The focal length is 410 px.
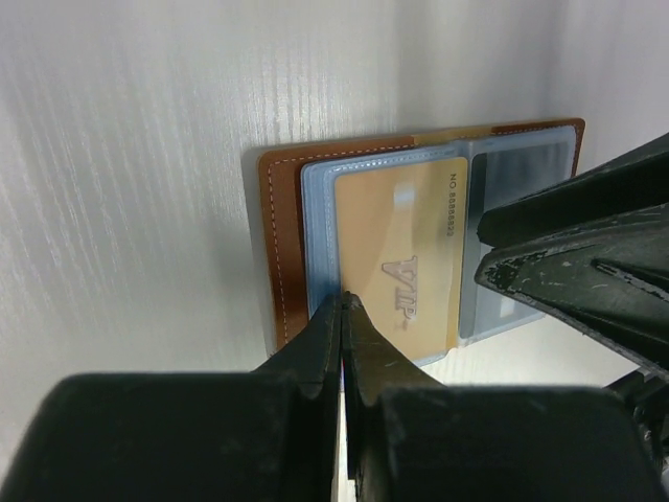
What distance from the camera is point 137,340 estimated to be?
0.128 m

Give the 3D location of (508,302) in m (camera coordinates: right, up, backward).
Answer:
(0.079, -0.024, -0.191)

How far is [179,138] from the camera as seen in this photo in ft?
0.379

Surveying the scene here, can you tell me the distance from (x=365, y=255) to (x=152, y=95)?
0.274ft

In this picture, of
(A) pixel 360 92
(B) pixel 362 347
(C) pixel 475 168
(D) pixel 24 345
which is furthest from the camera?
(C) pixel 475 168

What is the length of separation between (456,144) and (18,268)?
144 mm

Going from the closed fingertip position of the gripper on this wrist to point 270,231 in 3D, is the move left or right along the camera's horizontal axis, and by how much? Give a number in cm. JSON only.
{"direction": "left", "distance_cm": 2.4}

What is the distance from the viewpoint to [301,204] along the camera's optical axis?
0.440 feet

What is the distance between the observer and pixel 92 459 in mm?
30

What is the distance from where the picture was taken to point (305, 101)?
0.424 ft

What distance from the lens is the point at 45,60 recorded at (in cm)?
9.7

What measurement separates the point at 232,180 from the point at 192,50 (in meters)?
0.037

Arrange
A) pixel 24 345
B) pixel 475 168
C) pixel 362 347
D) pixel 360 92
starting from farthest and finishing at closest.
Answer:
pixel 475 168
pixel 360 92
pixel 24 345
pixel 362 347

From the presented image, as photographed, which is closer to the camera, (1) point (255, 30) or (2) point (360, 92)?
(1) point (255, 30)

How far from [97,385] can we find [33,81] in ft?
0.321

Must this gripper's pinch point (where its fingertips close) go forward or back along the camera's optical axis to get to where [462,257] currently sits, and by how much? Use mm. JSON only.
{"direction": "forward", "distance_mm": 20}

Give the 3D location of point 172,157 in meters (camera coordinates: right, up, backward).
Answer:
(-0.048, 0.027, -0.116)

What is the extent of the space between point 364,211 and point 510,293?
0.057 meters

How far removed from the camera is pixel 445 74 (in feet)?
0.492

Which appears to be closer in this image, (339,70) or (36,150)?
(36,150)

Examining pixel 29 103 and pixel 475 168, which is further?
pixel 475 168

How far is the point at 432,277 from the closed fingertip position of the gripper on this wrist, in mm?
41

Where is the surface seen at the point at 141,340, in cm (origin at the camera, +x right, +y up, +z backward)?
(-6.3, -2.8, -12.9)

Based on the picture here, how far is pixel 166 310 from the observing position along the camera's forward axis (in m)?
0.129

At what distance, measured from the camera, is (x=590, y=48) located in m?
0.181

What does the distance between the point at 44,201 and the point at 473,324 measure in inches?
6.56

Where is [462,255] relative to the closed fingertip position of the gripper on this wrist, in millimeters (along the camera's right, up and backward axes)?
(50, 17, -20)
